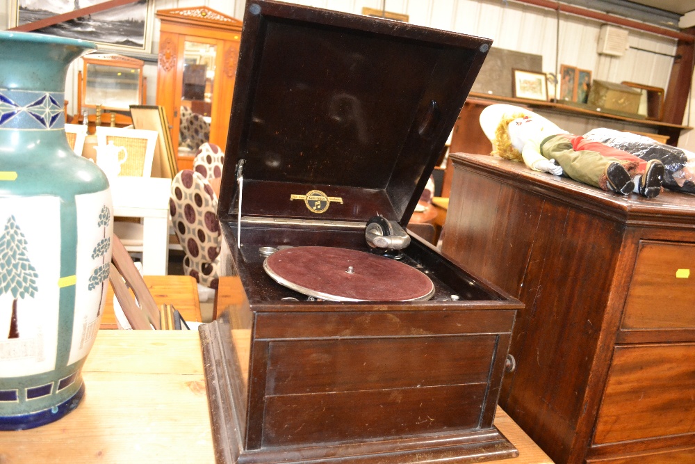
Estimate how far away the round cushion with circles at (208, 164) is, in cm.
372.1
